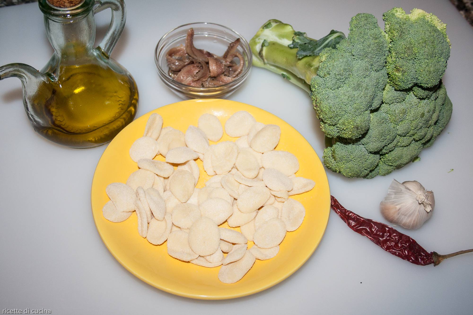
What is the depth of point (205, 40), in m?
0.444
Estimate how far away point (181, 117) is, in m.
0.338
